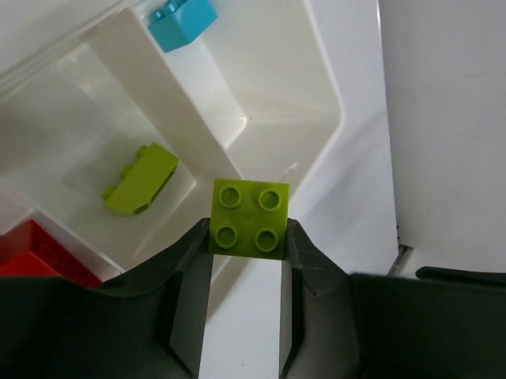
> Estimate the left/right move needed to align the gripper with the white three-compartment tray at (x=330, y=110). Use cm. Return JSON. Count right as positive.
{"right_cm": 6.3}
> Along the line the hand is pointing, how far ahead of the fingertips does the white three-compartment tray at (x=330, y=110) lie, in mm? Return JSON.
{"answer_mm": 111}
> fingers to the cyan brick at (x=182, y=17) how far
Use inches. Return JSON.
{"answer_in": 5.2}
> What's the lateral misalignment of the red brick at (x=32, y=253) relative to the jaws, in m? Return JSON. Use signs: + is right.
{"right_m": -0.098}
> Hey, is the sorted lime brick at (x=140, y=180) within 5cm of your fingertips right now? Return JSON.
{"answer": false}
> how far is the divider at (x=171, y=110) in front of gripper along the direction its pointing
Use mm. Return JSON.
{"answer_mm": 73}
